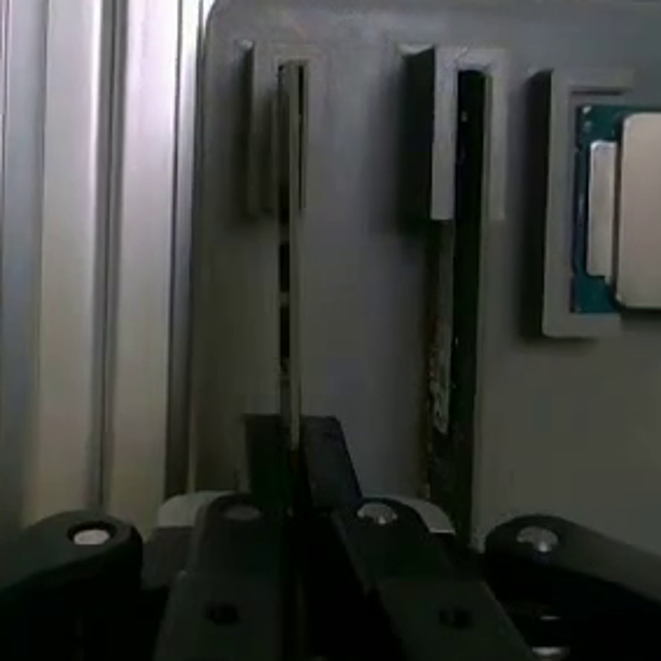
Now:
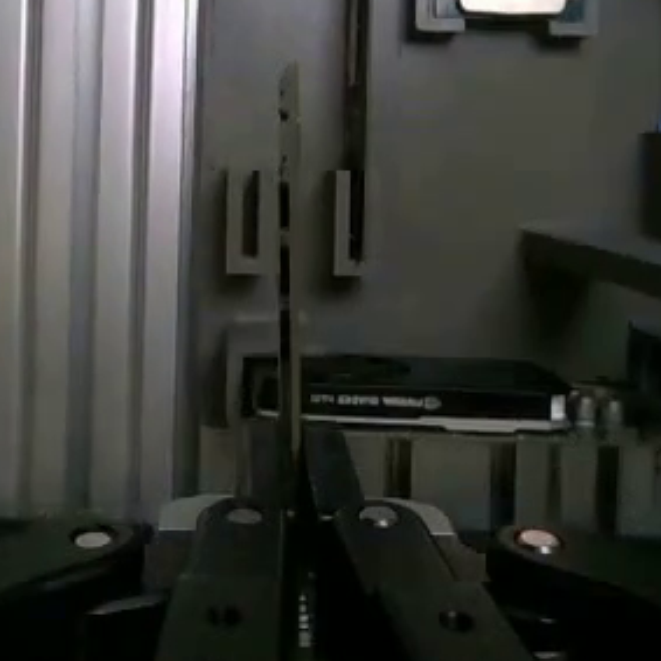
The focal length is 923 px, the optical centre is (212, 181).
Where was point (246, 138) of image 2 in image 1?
hidden
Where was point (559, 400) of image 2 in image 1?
out of view
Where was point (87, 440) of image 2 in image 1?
out of view
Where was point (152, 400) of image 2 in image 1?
out of view
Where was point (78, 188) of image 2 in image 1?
hidden
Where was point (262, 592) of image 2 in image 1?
on the gripper
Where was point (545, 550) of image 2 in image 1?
on the gripper
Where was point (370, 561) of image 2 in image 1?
on the gripper
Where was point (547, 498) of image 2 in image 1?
out of view
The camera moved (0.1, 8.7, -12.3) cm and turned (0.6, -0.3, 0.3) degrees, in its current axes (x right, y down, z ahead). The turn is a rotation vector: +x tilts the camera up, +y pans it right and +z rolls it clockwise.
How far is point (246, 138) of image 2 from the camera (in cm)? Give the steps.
Match in image 1: hidden, so can't triangulate
Depth by eye: about 32.8 cm
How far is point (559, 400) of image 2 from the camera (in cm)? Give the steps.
Match in image 1: out of view, so can't triangulate
Depth by eye: about 25.9 cm
